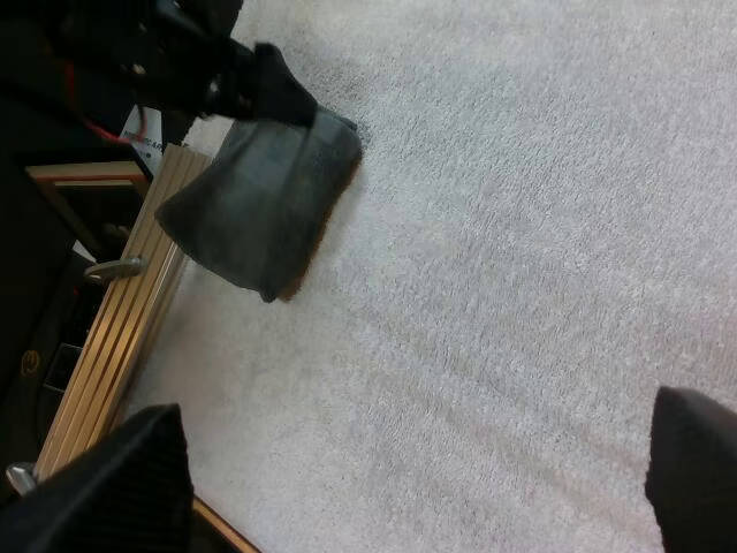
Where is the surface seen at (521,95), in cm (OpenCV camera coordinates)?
(9.5, -12.8, 46.7)

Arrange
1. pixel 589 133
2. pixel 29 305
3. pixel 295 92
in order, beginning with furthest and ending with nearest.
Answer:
pixel 29 305
pixel 295 92
pixel 589 133

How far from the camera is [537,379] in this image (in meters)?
0.407

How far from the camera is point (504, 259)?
442 mm

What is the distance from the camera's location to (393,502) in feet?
1.462

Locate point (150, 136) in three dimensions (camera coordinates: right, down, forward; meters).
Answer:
(-0.395, -0.263, 1.229)

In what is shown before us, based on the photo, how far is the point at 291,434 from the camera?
513 mm

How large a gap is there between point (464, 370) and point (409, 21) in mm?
283

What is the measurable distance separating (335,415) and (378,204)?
0.157 metres

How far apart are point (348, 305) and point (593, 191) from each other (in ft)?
0.623

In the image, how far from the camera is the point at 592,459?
376 mm

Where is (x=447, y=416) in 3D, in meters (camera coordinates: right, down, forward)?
(0.044, 0.081, 0.438)

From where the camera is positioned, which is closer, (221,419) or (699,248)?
(699,248)

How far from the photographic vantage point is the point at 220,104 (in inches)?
18.42

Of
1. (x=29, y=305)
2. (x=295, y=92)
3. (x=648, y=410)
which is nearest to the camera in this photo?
(x=648, y=410)

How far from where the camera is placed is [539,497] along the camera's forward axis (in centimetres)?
38.9

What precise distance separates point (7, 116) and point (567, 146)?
1.024 meters

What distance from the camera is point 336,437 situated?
487 millimetres

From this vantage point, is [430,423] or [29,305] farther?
[29,305]

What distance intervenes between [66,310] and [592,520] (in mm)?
1116

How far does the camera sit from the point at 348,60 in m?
0.579

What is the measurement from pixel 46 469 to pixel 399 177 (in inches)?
17.53

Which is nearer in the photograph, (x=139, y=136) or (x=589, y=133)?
(x=589, y=133)
